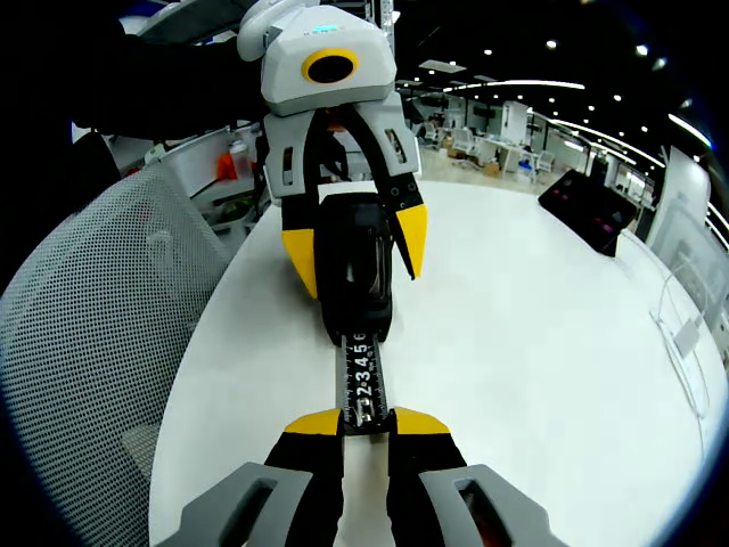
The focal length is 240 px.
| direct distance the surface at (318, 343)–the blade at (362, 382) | 5.3 cm |
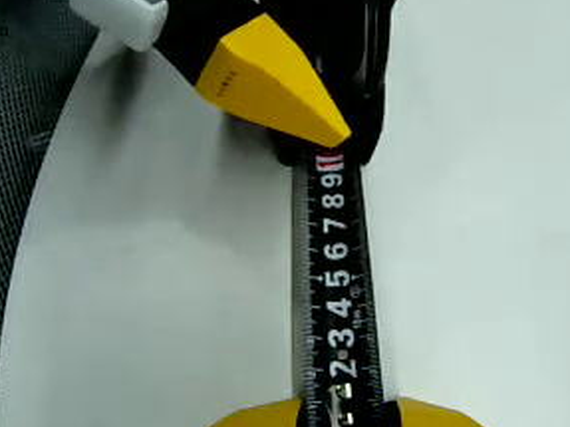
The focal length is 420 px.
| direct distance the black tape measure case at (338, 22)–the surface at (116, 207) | 12.0 cm |
